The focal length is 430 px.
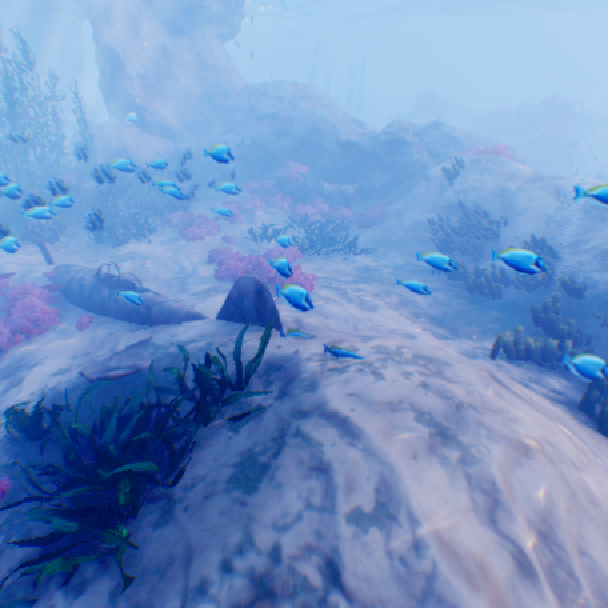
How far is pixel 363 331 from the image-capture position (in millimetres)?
8432

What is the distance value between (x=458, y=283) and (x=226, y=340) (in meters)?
8.14

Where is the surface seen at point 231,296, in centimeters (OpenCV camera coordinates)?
(-141, -18, 819)

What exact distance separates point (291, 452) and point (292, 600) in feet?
3.69

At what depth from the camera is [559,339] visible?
28.8 feet

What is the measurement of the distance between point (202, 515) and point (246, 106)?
23789 millimetres

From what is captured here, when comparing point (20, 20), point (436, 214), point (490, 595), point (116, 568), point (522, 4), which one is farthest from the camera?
point (522, 4)

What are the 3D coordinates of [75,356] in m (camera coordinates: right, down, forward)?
(-4.64, 1.03, 8.60)

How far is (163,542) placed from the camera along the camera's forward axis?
3.88 meters

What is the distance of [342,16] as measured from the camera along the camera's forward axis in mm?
52599

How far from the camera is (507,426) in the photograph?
4.38 metres

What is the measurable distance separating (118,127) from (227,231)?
444 inches

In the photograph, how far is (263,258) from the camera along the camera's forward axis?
13.6m

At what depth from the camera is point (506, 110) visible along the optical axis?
115ft

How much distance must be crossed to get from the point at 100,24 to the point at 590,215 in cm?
2468

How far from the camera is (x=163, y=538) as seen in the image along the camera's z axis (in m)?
3.91

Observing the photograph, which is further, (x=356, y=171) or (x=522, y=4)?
(x=522, y=4)

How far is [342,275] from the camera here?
13747mm

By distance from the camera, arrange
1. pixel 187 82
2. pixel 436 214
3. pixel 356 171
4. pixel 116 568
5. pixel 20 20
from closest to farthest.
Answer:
pixel 116 568
pixel 436 214
pixel 356 171
pixel 187 82
pixel 20 20

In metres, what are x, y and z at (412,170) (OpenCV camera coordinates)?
(5.09, -6.38, 19.76)

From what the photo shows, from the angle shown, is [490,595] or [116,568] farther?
[116,568]

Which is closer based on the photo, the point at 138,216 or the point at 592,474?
the point at 592,474

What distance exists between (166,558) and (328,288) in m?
8.38
